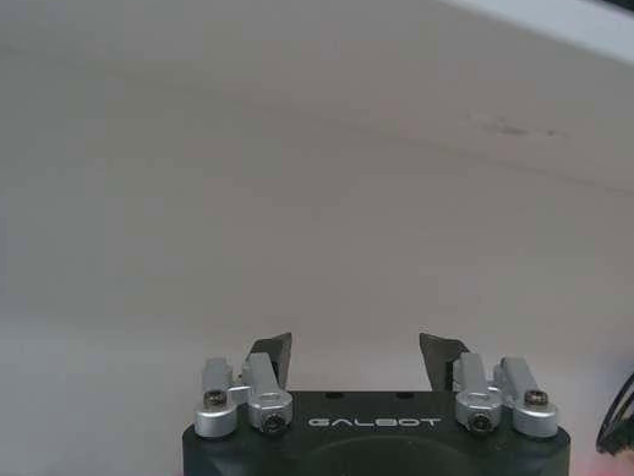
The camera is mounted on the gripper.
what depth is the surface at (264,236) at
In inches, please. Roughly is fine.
Its depth is about 17 inches.

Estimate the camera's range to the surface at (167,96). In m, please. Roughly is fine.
I'd say 0.40 meters.

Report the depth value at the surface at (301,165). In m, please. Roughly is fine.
It's 0.43 meters away.

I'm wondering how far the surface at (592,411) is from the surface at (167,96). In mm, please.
Approximately 548 millimeters.

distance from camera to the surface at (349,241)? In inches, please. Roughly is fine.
I'd say 18 inches.

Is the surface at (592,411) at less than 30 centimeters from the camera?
no

